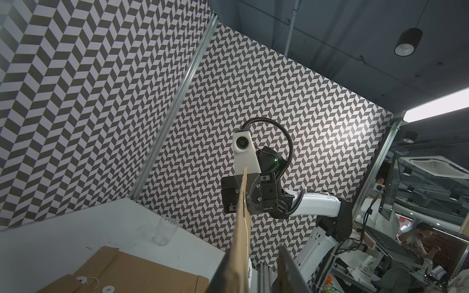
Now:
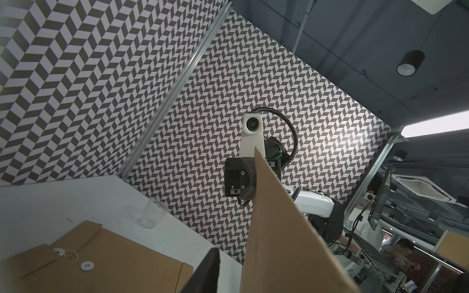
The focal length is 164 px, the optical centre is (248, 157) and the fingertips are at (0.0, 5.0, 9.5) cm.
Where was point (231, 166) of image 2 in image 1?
[226, 184]
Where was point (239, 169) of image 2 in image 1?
[234, 187]
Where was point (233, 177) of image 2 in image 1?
[230, 194]
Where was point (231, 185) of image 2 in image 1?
[230, 203]
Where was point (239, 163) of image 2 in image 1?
[233, 182]
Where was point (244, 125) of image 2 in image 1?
[235, 144]
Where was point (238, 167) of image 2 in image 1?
[233, 185]
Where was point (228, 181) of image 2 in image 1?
[226, 199]
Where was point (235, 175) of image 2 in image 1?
[231, 192]
